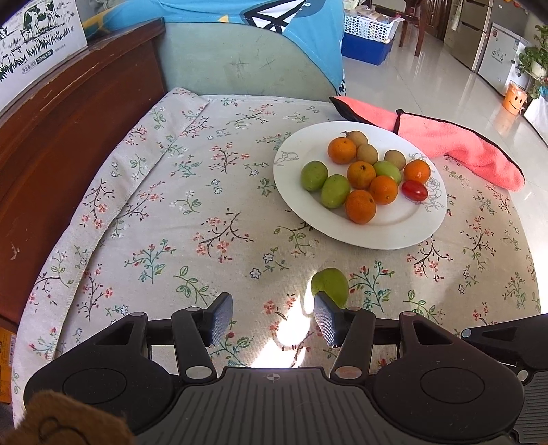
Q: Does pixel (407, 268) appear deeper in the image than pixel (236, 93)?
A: No
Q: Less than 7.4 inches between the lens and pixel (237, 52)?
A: No
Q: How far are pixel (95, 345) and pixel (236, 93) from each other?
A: 17.9 inches
